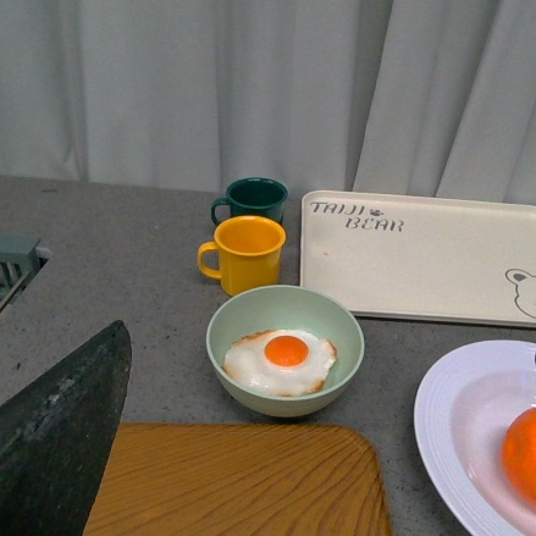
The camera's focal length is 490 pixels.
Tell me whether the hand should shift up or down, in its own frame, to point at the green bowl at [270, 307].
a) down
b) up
a
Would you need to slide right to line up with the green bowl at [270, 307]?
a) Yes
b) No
b
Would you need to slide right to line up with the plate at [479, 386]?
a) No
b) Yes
b
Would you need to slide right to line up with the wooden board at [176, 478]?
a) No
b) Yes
a
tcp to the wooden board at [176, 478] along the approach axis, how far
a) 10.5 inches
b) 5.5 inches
b
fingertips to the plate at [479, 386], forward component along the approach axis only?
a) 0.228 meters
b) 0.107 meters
a
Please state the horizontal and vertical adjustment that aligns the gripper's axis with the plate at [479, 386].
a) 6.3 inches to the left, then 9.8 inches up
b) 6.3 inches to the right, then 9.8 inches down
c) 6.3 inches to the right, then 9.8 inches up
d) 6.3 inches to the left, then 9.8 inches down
b
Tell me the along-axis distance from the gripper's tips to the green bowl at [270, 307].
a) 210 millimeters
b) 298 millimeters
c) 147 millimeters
b
